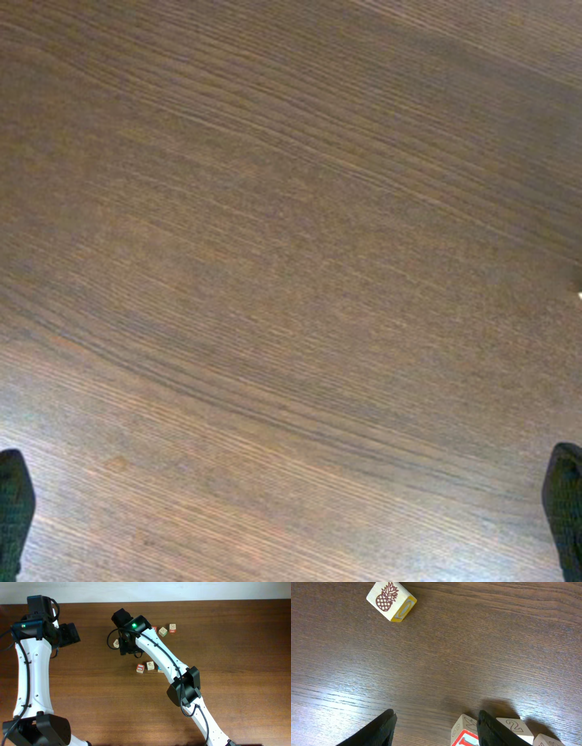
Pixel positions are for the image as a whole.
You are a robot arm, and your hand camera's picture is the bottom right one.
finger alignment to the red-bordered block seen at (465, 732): Right 3.2 cm, then down 5.9 cm
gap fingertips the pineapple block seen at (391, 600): 10.6 cm
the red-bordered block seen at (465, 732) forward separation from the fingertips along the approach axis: 3.9 cm
